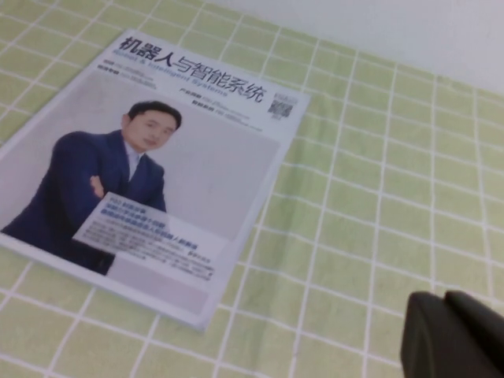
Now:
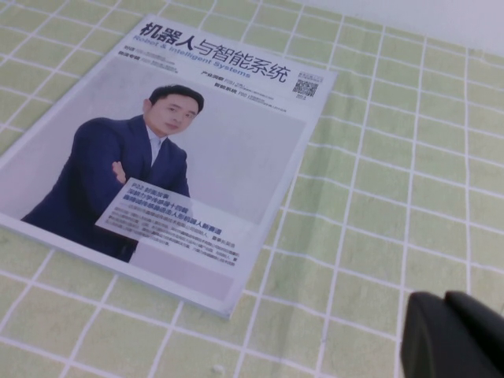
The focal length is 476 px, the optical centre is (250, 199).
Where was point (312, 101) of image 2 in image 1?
[286, 122]
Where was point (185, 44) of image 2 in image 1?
[164, 60]
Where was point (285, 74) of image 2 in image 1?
[261, 94]
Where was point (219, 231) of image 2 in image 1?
[195, 247]
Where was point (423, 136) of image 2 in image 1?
[391, 159]
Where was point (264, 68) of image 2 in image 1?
[241, 87]
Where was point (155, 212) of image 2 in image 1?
[132, 226]
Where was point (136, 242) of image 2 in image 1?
[113, 256]
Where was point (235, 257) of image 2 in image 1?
[210, 273]
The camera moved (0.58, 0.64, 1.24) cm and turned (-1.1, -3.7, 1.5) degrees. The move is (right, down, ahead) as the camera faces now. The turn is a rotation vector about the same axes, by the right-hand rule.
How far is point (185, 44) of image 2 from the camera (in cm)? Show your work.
In image 1: (164, 60)
Lens distortion: small
Without the rotation = (164, 60) rotated by (1.1, 3.7, -1.5) degrees = (191, 53)
Shift in y = 53 - 44 = 9 px, too small to triangulate
Depth ≈ 50.2 cm
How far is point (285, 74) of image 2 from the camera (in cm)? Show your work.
In image 1: (261, 94)
Lens distortion: small
Without the rotation = (261, 94) rotated by (1.1, 3.7, -1.5) degrees = (289, 83)
Shift in y = 83 - 74 = 9 px, too small to triangulate
Depth ≈ 48.9 cm
